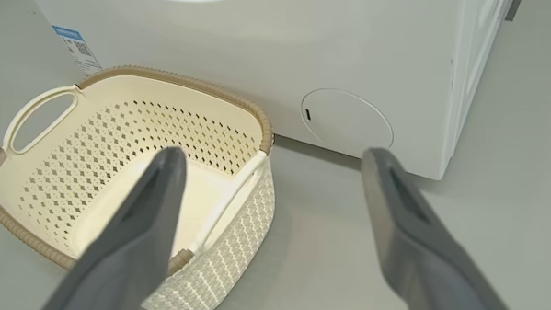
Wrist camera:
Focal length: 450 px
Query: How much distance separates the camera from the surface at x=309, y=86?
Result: around 50 cm
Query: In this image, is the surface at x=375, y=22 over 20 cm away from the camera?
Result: yes
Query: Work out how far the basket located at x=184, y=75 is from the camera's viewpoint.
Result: around 54 cm
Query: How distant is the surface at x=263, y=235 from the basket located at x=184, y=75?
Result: around 21 cm
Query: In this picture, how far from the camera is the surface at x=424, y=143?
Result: around 49 cm
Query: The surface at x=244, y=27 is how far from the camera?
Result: around 48 cm
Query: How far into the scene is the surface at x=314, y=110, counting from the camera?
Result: around 53 cm
